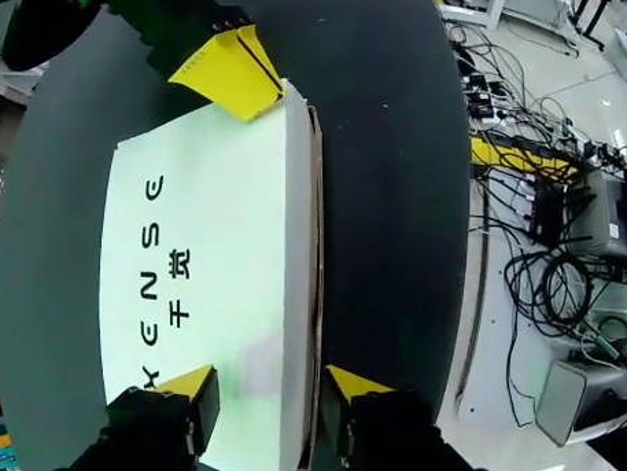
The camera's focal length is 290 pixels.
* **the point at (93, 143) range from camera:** 22.9 centimeters.
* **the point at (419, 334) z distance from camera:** 15.1 centimeters.
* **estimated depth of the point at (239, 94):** 9.9 centimeters.
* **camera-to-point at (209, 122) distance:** 13.8 centimeters.
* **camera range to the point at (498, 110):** 86.1 centimeters.
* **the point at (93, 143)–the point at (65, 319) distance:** 18.9 centimeters.
